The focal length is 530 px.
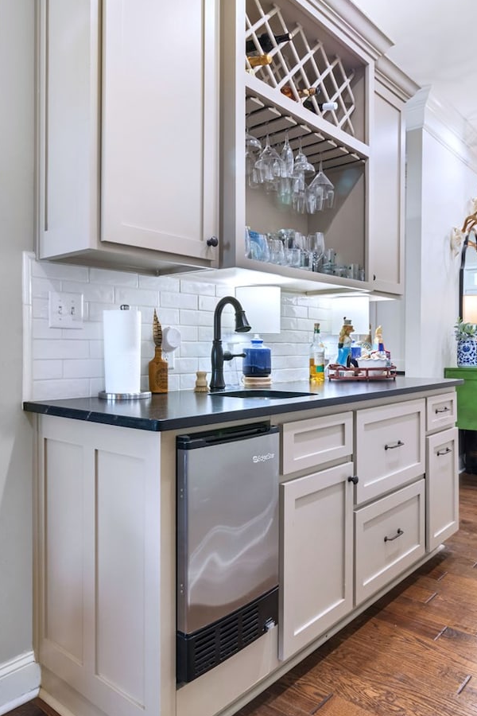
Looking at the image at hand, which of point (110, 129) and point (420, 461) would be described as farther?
point (420, 461)

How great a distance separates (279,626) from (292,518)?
1.04ft

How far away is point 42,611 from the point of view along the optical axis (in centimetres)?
165

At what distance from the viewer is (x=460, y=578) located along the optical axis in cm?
248

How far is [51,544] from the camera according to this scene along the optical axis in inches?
63.5

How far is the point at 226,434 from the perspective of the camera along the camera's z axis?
1407 mm

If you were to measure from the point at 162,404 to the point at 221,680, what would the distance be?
2.52 feet

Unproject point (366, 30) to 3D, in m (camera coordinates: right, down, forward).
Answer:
(0.60, -1.53, 2.51)

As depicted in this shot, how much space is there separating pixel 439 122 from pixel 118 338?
3.56 metres

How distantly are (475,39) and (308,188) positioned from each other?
5.28 feet

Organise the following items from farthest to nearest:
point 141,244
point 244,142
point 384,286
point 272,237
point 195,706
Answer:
point 384,286, point 272,237, point 244,142, point 141,244, point 195,706

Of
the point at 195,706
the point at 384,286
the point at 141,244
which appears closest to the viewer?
the point at 195,706

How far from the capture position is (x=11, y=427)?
1.60m

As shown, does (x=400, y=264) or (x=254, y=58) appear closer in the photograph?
(x=254, y=58)

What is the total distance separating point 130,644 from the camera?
1.33 metres

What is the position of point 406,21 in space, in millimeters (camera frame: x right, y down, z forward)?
(948, -1894, 3028)

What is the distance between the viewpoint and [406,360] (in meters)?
3.97

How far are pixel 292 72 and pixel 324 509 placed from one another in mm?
1711

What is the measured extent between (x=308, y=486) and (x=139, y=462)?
0.64 m

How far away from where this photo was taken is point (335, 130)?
2.42 m

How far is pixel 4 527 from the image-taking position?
5.24ft

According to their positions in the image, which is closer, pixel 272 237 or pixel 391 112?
pixel 272 237

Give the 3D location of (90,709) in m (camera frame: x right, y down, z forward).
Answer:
(-0.41, 0.97, 1.47)
